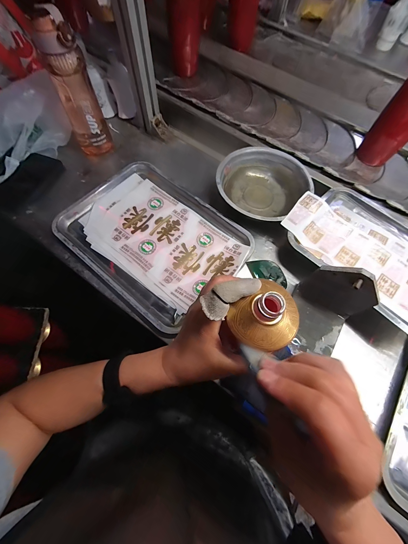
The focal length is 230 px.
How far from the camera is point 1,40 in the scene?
1.607 feet

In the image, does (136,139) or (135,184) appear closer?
(135,184)

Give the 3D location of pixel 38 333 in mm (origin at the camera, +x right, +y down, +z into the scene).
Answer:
(-393, 146, 533)

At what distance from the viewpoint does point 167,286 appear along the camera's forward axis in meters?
0.42

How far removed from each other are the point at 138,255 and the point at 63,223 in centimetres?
16.9

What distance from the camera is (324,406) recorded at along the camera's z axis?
0.463 ft

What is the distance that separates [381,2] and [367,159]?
0.77 m

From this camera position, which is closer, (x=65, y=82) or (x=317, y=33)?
(x=65, y=82)

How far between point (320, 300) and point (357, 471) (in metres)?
0.29

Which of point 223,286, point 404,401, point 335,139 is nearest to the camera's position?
point 223,286

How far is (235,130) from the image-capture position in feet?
1.88

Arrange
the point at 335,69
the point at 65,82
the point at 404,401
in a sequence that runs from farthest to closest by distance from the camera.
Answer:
1. the point at 335,69
2. the point at 65,82
3. the point at 404,401

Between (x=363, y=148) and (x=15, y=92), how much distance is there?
78.6 cm

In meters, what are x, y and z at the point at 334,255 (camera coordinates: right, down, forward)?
(0.244, -0.031, 0.422)

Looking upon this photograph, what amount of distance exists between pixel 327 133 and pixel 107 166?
57.2 cm

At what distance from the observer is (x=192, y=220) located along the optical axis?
0.48 m

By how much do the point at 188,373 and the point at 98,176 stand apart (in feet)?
1.67

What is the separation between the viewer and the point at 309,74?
0.70 metres

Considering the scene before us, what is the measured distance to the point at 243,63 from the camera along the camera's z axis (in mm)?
726

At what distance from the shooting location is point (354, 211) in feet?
1.56

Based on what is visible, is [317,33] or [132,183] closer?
[132,183]

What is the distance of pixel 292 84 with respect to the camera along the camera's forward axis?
69.6 centimetres

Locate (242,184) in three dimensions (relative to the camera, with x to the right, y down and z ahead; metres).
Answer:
(0.090, -0.206, 0.531)
